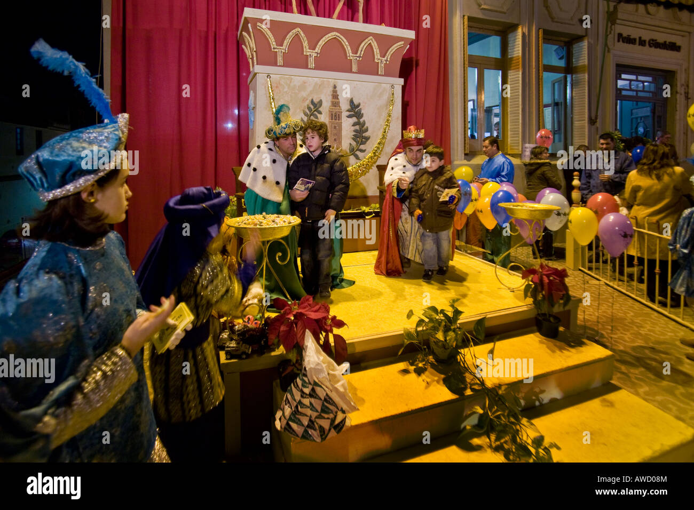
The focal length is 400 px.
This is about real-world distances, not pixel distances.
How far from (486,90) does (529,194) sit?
9.00 feet

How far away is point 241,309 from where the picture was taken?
6.80 ft

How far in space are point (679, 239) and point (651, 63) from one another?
26.3 feet

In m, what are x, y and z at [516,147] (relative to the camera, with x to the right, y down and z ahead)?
(3.39, -2.15, 8.05)

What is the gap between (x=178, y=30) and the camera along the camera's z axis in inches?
207

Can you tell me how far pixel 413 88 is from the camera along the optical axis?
683 centimetres

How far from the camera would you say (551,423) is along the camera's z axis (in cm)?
250

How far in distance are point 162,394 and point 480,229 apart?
18.7 ft

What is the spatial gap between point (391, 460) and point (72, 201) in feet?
6.48

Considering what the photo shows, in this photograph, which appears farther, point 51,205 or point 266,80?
point 266,80

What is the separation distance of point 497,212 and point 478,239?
249cm

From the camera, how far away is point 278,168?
11.4ft

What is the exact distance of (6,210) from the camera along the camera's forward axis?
266 centimetres

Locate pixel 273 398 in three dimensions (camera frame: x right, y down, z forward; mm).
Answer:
(-454, 887, 2490)

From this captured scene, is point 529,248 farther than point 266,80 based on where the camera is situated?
Yes

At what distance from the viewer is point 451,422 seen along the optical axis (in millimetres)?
2447

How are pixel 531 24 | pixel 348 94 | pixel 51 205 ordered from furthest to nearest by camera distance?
pixel 531 24 > pixel 348 94 > pixel 51 205

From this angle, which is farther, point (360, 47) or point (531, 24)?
point (531, 24)

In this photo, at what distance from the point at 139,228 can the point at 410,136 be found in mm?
3739

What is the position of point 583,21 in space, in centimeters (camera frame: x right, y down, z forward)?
(488, -483, 830)

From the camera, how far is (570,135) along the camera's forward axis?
881cm

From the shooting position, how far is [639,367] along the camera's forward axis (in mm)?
3297

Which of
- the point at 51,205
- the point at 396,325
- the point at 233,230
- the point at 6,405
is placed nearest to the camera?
the point at 6,405
